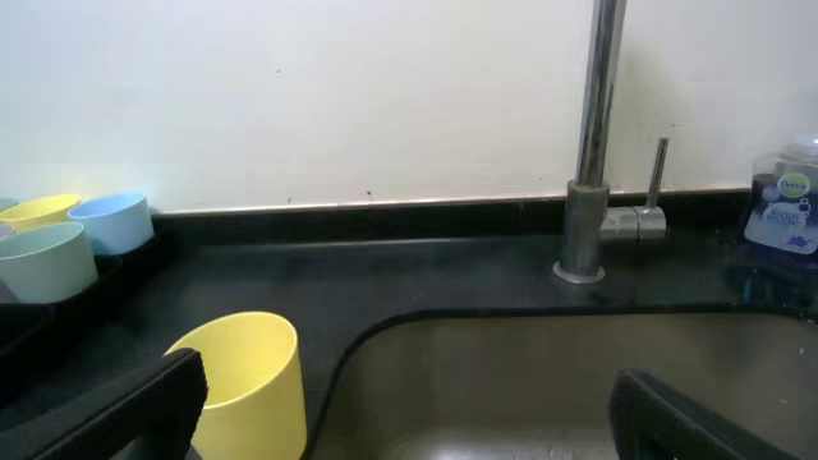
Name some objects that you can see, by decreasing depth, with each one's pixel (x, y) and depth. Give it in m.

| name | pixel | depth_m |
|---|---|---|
| yellow cup | [28, 215] | 0.481 |
| light blue cup | [115, 224] | 0.459 |
| hand soap bottle | [781, 215] | 0.406 |
| metal faucet | [588, 220] | 0.395 |
| light green cup | [55, 262] | 0.385 |
| metal sink | [527, 387] | 0.353 |
| black tray | [33, 337] | 0.350 |
| yellow cup | [253, 408] | 0.205 |

